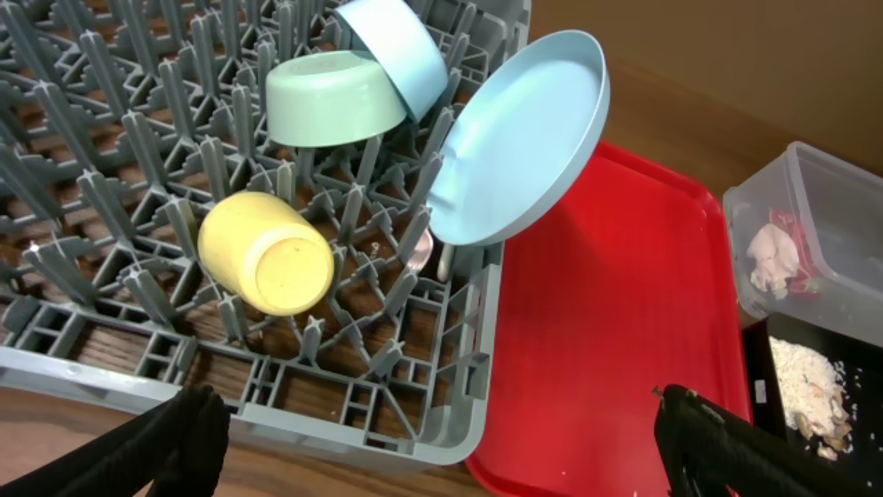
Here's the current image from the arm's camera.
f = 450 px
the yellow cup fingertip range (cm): 19
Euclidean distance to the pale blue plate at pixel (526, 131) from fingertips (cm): 31
